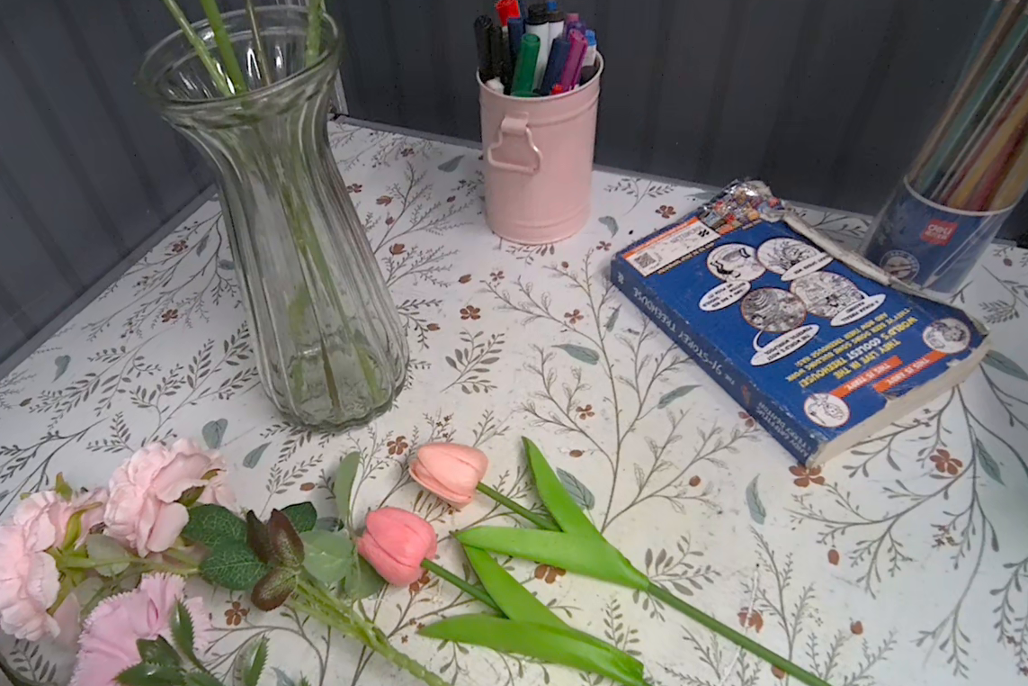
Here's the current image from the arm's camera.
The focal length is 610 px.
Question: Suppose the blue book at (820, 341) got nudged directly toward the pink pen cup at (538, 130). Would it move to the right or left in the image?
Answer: left

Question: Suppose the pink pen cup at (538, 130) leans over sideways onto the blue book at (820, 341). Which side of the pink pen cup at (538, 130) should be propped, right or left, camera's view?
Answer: right

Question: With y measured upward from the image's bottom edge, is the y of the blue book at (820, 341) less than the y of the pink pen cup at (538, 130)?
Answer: yes

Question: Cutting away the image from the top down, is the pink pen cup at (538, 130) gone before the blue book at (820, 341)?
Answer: yes

